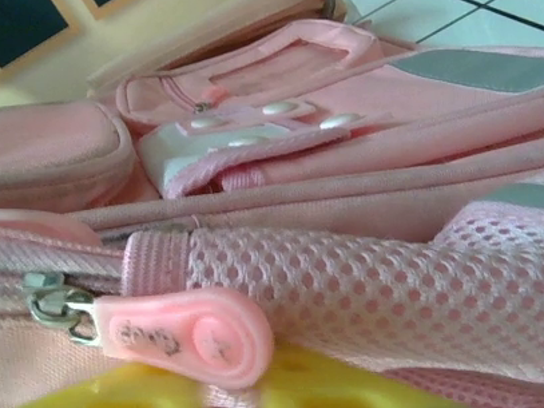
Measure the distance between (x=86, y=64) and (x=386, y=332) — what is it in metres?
0.62

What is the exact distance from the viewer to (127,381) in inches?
2.91

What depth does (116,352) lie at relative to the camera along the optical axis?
3.10 inches

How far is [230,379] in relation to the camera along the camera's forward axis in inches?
2.93

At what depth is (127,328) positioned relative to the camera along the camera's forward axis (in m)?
0.08

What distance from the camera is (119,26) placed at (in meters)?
0.61

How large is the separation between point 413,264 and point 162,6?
1.944 ft

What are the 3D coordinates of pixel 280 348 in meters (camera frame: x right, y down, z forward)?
(0.001, 0.023, 0.086)

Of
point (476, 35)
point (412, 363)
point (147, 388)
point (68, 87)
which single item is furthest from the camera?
point (68, 87)

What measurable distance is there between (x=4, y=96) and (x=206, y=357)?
2.186 feet

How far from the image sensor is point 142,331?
76 mm

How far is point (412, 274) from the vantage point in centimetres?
9.1

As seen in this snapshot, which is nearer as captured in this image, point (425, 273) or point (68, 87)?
point (425, 273)

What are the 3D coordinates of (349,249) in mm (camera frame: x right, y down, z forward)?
(13, 8, 92)

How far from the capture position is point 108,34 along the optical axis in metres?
0.61

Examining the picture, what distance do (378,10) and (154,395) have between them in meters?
0.47

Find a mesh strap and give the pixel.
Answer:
(392, 285)

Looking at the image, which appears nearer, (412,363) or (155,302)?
(155,302)
